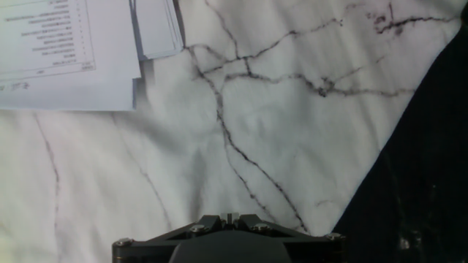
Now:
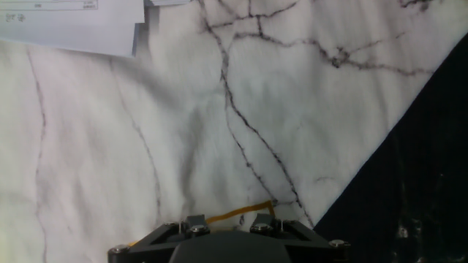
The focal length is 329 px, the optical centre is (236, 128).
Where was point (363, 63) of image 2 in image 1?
[347, 90]
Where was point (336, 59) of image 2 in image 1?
[322, 89]
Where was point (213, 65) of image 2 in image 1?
[209, 107]
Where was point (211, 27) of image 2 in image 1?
[203, 73]
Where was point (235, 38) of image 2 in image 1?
[226, 80]
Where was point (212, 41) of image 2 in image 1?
[205, 85]
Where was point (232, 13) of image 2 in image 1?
[221, 58]
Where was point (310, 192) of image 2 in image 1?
[313, 215]
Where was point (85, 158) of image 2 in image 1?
[98, 208]
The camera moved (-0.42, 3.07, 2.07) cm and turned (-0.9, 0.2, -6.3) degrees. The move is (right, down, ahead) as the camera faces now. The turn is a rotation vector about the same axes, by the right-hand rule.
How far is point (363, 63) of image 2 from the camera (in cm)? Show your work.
Match in image 1: (347, 90)
Lens distortion: small
Corrected for the turn = (347, 90) rotated by (0.9, -0.2, 6.3) degrees = (350, 97)
Parallax in y = 97 - 63 = 34 px
Pixels from centre = 97 - 128 = -31 px
Depth = (focal length · move down - pixels from centre · move ahead) / parallax = (329 · 3.07 - (-31) · 2.07) / 34 = (1010.03 - (-64.17)) / 34 = 1074.2 / 34 = 31.6 cm
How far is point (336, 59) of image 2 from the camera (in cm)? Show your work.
Match in image 1: (322, 89)
Lens distortion: small
Corrected for the turn = (322, 89) rotated by (0.9, -0.2, 6.3) degrees = (325, 93)
Parallax in y = 93 - 59 = 34 px
Pixels from centre = 93 - 128 = -35 px
Depth = (focal length · move down - pixels from centre · move ahead) / parallax = (329 · 3.07 - (-35) · 2.07) / 34 = (1010.03 - (-72.45)) / 34 = 1082.48 / 34 = 31.8 cm
